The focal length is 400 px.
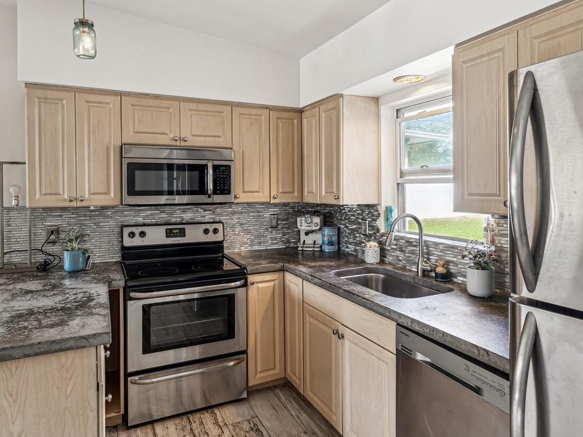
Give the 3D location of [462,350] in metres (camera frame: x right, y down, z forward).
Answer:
(0.60, 0.46, 1.45)

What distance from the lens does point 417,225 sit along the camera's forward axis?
2584 mm

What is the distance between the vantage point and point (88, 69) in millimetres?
2532

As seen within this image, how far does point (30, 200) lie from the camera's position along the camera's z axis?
2.52 meters

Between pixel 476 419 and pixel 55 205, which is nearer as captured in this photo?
pixel 476 419

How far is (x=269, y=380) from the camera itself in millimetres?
2954

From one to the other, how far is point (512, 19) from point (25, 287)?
2.66 metres

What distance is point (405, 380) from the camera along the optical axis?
5.83ft

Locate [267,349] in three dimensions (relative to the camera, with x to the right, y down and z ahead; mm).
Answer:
(-165, 907, 2919)

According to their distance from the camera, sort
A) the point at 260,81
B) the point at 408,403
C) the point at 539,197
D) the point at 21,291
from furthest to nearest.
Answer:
the point at 260,81 → the point at 21,291 → the point at 408,403 → the point at 539,197

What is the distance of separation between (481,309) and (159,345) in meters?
1.85

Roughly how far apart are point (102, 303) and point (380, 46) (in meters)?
2.00

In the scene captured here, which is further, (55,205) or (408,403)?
(55,205)

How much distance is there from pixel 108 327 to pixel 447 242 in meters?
1.81

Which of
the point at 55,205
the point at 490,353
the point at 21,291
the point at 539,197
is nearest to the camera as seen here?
the point at 539,197

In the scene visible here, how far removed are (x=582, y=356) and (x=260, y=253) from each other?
2.57 meters

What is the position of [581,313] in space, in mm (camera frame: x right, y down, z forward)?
(685, 221, 964)

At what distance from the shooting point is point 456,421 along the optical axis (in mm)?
1514

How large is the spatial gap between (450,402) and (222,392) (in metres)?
1.68

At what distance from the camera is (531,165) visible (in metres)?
1.02

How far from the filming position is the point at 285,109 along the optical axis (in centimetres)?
325

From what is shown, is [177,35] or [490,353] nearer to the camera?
[490,353]

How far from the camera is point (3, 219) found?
8.79ft
